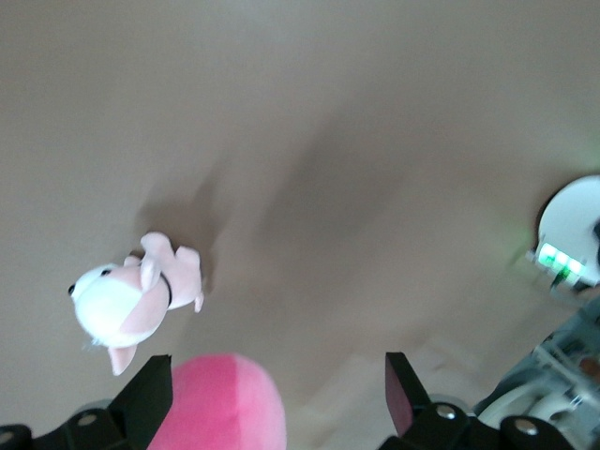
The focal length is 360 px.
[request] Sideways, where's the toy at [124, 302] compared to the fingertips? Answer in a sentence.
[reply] The sideways correction needed to align the end effector with the toy at [124, 302] is 20cm left.
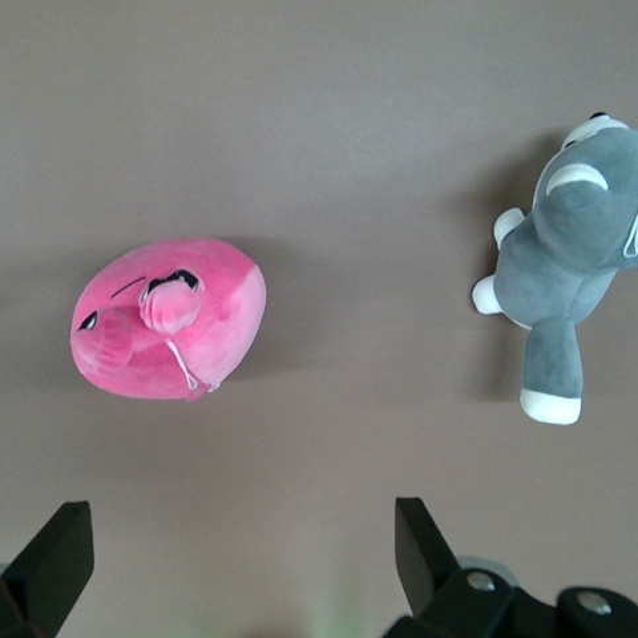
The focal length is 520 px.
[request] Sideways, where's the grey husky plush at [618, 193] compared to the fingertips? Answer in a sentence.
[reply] The sideways correction needed to align the end effector with the grey husky plush at [618, 193] is 27cm right.
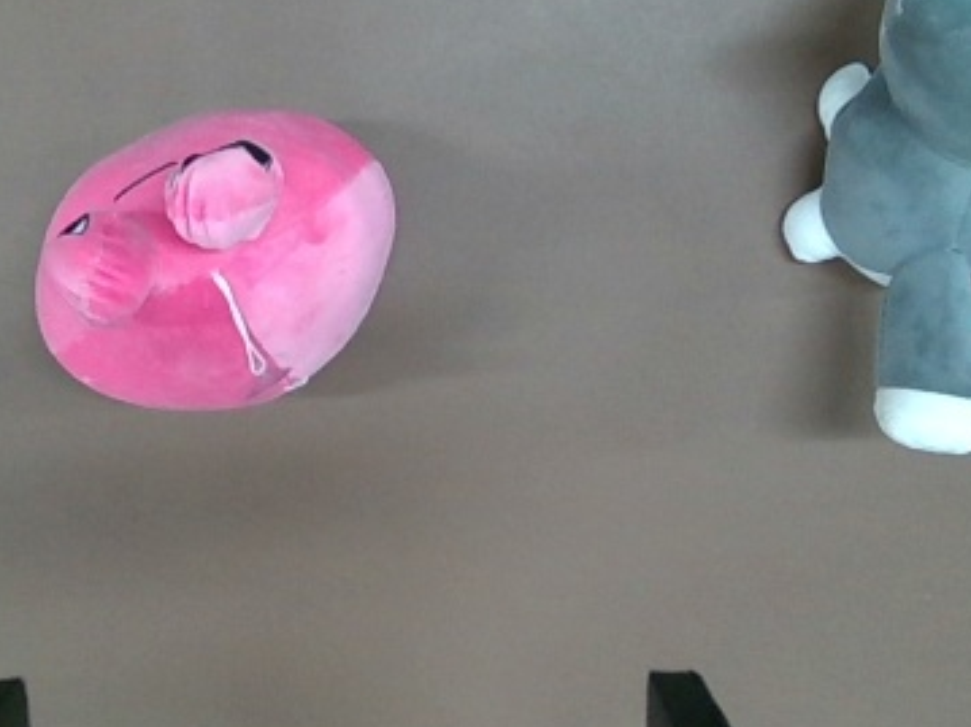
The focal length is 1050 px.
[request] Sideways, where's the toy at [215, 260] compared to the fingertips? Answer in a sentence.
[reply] The sideways correction needed to align the end effector with the toy at [215, 260] is 7cm left.
